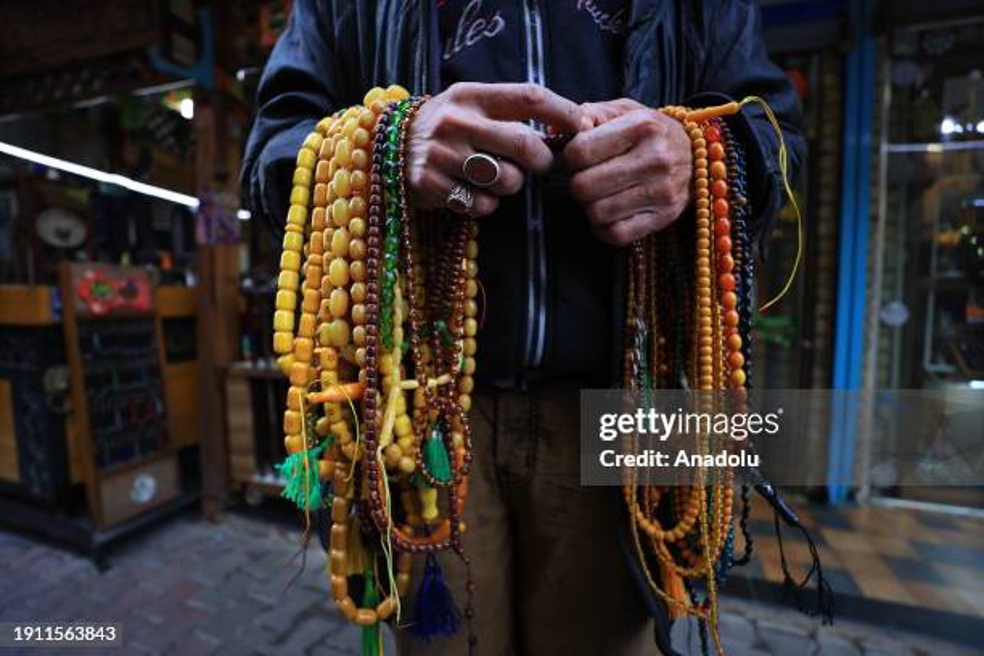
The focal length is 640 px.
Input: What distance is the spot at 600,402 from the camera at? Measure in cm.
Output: 47.6 cm
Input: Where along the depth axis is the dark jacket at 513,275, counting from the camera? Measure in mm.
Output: 467 mm
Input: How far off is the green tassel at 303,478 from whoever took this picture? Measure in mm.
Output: 414 mm
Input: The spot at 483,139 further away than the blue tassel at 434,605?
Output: no
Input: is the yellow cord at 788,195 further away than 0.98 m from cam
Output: no
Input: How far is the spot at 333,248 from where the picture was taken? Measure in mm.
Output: 405 mm
